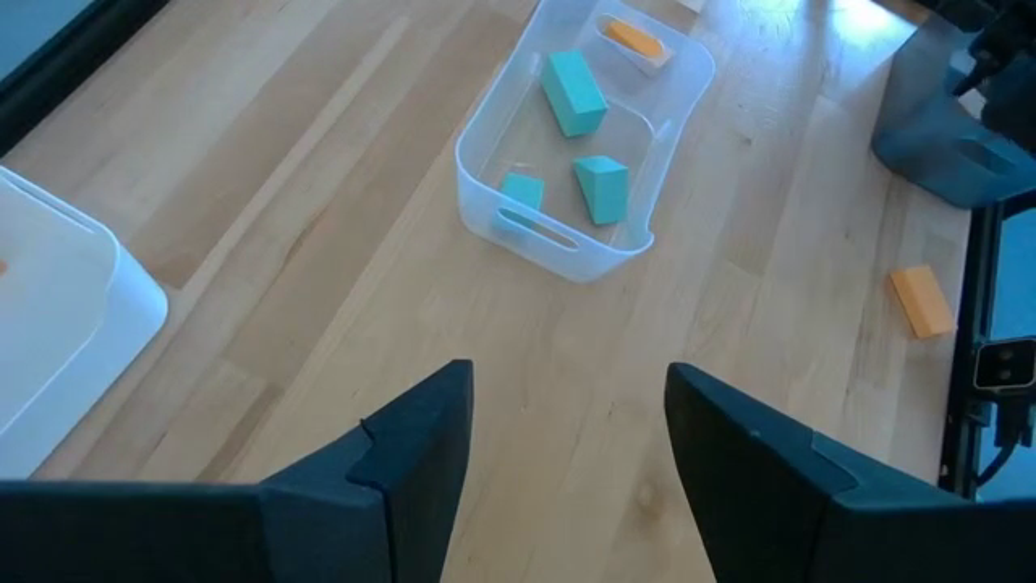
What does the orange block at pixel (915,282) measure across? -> 3.4 centimeters.
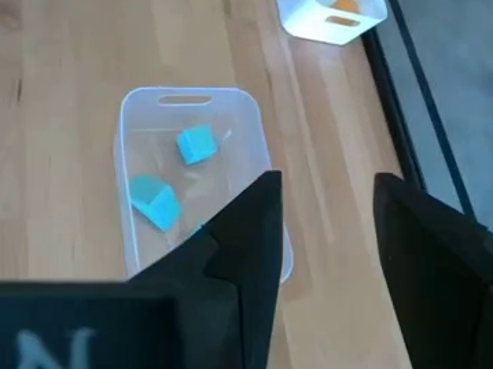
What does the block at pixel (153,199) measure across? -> 3.6 centimeters.
